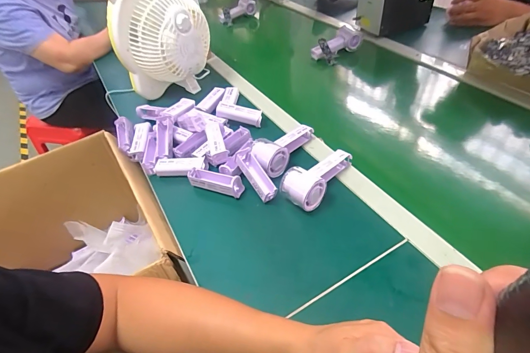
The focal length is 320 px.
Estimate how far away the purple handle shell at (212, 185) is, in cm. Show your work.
Edge pixels: (187, 172), (244, 189)
True span ≈ 10.9 cm
Span in the image = √((244 − 187)² + (189 − 172)²) = 59 px
Distance = focal length × true span / span in the image = 320 × 10.9 / 59 = 59.1 cm
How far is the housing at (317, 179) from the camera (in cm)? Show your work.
Edge pixels: (341, 149), (296, 205)
True span ≈ 12.7 cm
Span in the image = √((341 − 296)² + (205 − 149)²) = 72 px
Distance = focal length × true span / span in the image = 320 × 12.7 / 72 = 56.4 cm
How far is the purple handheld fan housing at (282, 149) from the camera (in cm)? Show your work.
Edge pixels: (310, 127), (268, 176)
True span ≈ 12.8 cm
Span in the image = √((310 − 268)² + (176 − 127)²) = 65 px
Distance = focal length × true span / span in the image = 320 × 12.8 / 65 = 63.0 cm
